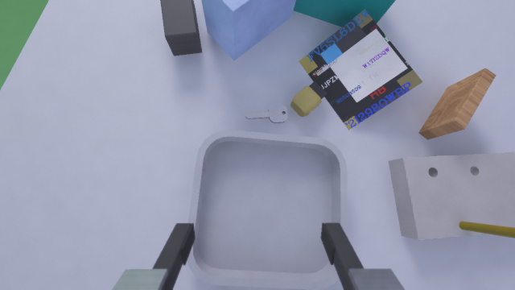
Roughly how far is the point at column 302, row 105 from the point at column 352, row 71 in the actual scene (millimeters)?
71 mm
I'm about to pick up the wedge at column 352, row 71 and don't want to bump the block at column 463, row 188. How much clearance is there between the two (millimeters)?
52 mm
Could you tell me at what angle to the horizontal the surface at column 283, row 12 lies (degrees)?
90 deg
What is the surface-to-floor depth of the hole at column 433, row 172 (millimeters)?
8 mm
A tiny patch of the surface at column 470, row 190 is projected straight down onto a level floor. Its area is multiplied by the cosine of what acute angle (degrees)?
0 deg
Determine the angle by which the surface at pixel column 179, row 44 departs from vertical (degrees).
0 deg
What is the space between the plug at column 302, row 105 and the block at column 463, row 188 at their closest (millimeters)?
98 mm
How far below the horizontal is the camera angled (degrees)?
77 deg
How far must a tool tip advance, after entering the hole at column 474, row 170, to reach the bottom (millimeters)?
5 mm
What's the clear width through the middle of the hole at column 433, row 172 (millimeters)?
10 mm
